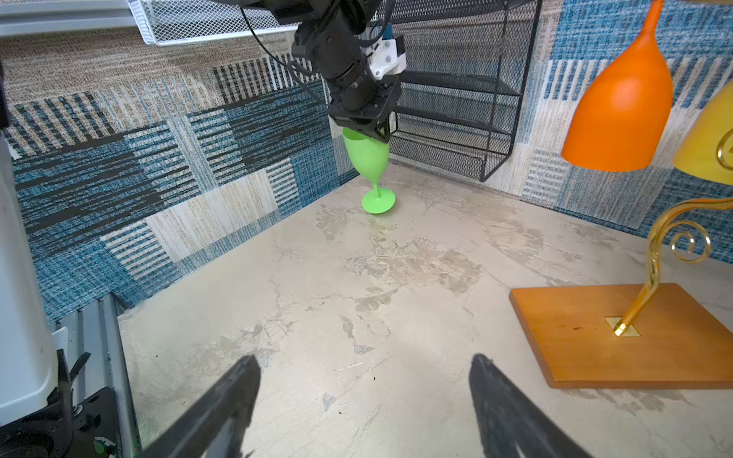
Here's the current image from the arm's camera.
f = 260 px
**Question:** distance from camera to the point at [364, 193]? In cm, please. Just the number.
**Answer:** 66.8

**Question:** Please determine how far apart the point at [364, 193] and the point at [156, 136] are. In cm, please. Just the number.
**Answer:** 43.3

**Question:** Checking: how far is the point at [586, 54] from my camera right now? In cm, please. Just the number.
**Answer:** 42.6

**Question:** Let me know whether the point at [156, 136] is farther from the camera than 24 cm. Answer yes or no.
**Answer:** yes

**Question:** At what distance from the camera does the point at [591, 415] appear? In cm, please. Just the number.
**Answer:** 26.8

**Question:** What's the difference between how far the point at [338, 240] is and how far the point at [426, 266] is from the camera? In cm, please. Just the number.
**Answer:** 8.5

